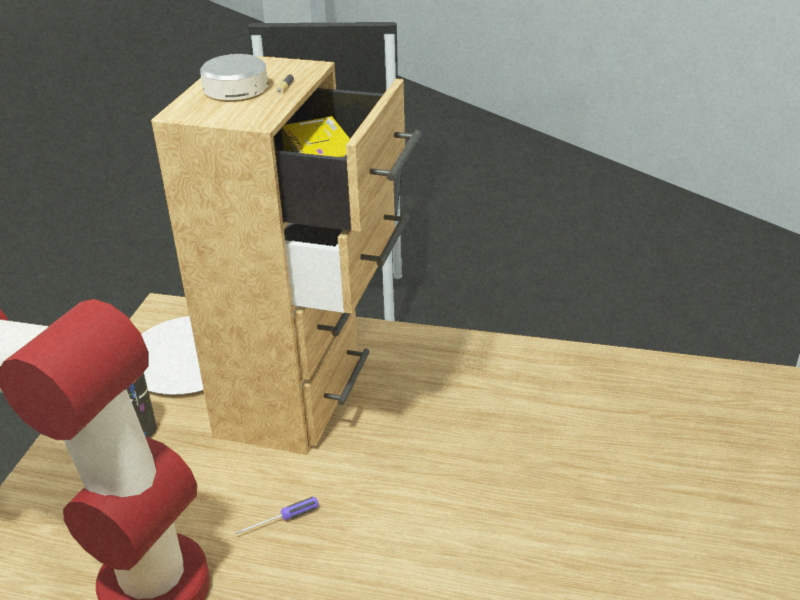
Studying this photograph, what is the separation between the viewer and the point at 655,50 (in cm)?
340.3

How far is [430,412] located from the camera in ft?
4.938

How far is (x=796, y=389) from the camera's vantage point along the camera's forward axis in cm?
152.7

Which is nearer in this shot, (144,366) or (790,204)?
(144,366)

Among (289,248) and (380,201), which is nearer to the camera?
(289,248)

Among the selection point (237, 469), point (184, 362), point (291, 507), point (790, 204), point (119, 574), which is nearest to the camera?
point (119, 574)

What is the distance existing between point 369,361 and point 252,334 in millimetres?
338

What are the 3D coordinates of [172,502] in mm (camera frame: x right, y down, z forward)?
(-273, 243, 1125)

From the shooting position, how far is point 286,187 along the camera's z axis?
1181mm

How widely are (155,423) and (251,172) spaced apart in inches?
20.13

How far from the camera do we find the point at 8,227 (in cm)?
344.7

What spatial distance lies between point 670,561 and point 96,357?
0.784 metres

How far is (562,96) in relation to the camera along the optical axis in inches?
150.59

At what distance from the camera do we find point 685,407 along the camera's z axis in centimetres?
149.9

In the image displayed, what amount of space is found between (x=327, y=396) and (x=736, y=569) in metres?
0.625

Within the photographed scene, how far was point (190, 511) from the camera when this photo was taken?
134.6cm

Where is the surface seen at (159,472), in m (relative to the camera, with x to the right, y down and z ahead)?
(-0.288, 0.206, 1.120)
